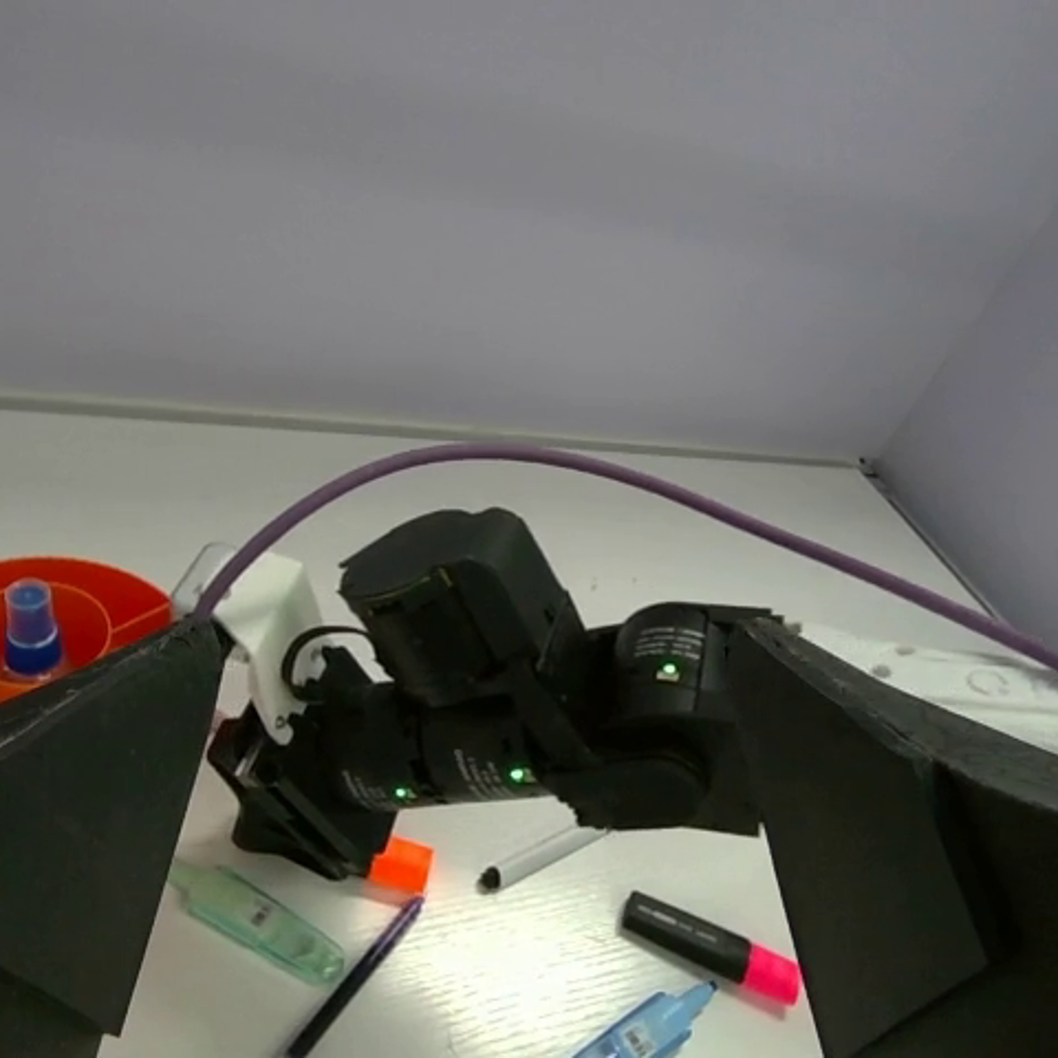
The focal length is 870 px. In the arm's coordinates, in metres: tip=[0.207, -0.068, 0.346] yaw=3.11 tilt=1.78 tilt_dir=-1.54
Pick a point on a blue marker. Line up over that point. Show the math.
Blue marker: at (657, 1026)
Spot straight below the gripper: below the image
Gap right in the image ≈ 0.190 m
Gap up in the image ≈ 0.082 m
Image right, in the arm's axes = (cos(yaw), sin(yaw)) = (cos(3.11), sin(3.11)) = (-1.000, 0.032)
Image up, in the arm's axes = (-sin(yaw), cos(yaw)) = (-0.032, -1.000)
Move = gap right × image right + gap up × image up = 0.190 × (-1.000, 0.032) + 0.082 × (-0.032, -1.000) = (-0.193, -0.076) m
Target = tip + move = (0.207, -0.068) + (-0.193, -0.076) = (0.014, -0.144) m
Length of the move = √((-0.193)² + (-0.076)²) = 0.207 m
Lined up before the move (within 0.02 m)? 0.207 ≥ 0.02, so no
